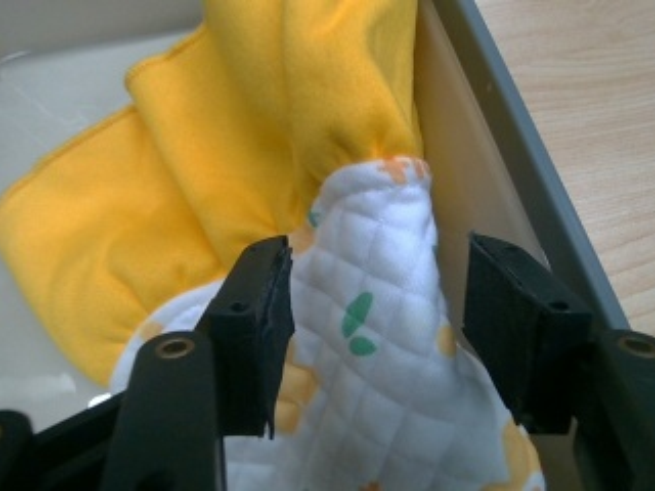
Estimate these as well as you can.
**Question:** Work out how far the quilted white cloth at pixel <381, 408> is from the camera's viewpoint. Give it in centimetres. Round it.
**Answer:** about 10 cm

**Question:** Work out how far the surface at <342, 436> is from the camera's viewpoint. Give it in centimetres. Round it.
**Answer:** about 10 cm

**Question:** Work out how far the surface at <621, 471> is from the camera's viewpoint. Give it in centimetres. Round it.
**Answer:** about 6 cm

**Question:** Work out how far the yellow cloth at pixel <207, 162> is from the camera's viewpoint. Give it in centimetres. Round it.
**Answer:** about 14 cm

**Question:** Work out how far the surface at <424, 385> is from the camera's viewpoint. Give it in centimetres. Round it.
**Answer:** about 9 cm

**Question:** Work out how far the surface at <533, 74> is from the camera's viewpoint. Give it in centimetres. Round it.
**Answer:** about 22 cm

